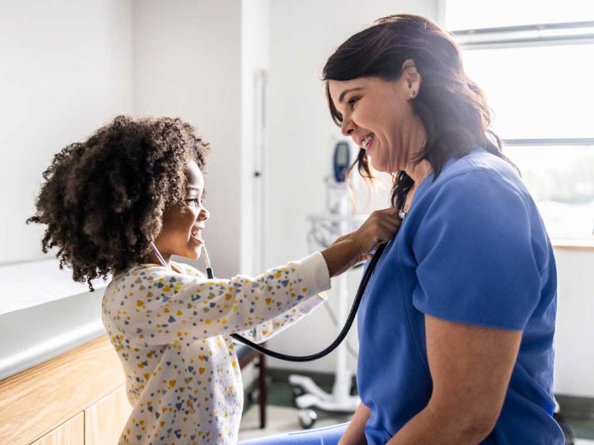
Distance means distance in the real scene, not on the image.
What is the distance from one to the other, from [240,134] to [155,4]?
0.76m

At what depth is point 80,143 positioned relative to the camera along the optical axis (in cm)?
102

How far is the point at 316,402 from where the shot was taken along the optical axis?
2.72 m

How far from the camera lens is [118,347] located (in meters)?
0.95

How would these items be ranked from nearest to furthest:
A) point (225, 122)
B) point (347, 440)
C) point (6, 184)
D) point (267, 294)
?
point (267, 294) → point (347, 440) → point (6, 184) → point (225, 122)

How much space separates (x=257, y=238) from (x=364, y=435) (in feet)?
6.13

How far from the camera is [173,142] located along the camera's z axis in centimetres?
101

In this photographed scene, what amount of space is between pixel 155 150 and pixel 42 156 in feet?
4.50

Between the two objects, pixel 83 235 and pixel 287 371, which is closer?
pixel 83 235

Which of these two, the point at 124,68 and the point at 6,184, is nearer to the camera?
the point at 6,184

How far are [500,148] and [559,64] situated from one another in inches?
86.6

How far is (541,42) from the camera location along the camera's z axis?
111 inches

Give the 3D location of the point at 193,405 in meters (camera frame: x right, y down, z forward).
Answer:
(-0.18, 0.32, 0.95)

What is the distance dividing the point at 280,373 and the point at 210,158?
1.36 meters

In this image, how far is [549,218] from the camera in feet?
9.88

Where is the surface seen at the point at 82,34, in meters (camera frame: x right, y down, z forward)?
(-0.91, -0.80, 2.29)

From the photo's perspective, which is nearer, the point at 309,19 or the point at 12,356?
the point at 12,356

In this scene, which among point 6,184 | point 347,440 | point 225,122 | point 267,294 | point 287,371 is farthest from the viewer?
point 287,371

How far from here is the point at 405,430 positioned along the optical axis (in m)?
0.82

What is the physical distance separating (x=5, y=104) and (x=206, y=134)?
884 millimetres

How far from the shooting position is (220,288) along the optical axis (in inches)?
34.5

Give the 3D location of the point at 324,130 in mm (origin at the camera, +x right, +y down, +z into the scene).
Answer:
(152, -509, 3002)

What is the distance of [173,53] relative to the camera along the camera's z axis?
2587 millimetres
